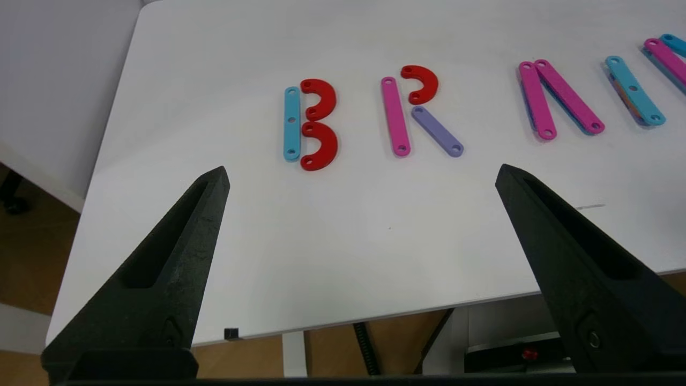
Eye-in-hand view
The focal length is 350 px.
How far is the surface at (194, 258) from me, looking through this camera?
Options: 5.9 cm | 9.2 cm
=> 9.2 cm
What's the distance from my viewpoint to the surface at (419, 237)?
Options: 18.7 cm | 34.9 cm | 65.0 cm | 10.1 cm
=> 34.9 cm
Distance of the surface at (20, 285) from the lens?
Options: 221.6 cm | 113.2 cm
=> 113.2 cm
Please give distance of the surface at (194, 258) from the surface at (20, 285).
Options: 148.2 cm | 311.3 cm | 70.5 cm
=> 148.2 cm
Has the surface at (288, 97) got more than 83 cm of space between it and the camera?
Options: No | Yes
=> No
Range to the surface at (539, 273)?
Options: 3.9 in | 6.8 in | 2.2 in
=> 3.9 in
